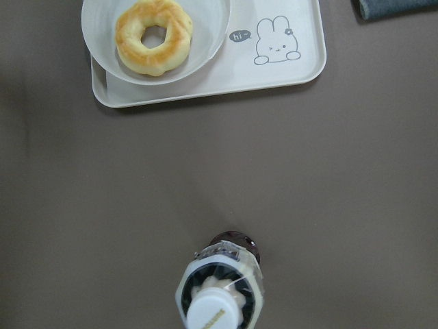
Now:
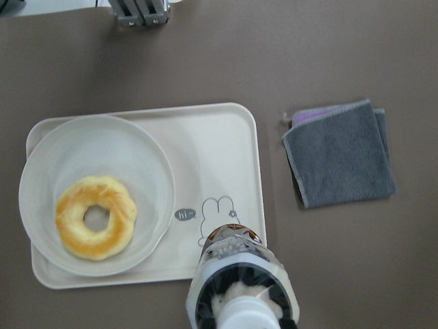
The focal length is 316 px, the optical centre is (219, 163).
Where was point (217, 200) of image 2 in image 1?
[272, 20]
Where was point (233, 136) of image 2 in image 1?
out of view
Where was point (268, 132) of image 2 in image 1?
out of view
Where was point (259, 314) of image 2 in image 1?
moved
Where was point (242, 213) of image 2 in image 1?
[298, 31]
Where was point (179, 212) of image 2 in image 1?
[234, 34]
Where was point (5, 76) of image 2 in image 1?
out of view
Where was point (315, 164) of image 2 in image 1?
out of view
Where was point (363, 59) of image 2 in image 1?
out of view
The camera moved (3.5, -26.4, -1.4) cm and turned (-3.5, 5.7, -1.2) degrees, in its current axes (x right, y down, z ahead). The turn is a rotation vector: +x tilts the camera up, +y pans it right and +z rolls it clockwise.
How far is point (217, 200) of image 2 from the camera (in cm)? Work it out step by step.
Match in image 1: (272, 20)
Lens distortion: small
With the camera's turn undone = (272, 20) rotated by (3.5, -5.7, 1.2) degrees = (244, -1)
Disparity in y = -1 − 200 = -201 px
Pixels from centre = -1 − 163 = -164 px
Depth = (focal length × move down − pixels from centre × move ahead) / disparity = (316 × (-26.4) − (-164) × (-1.4)) / (-201) = (-8342.4 − 229.6) / (-201) = -8572 / (-201) = 42.6 cm
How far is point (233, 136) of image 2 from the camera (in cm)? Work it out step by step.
Match in image 1: out of view, so can't triangulate
Estimated depth ≈ 43.0 cm
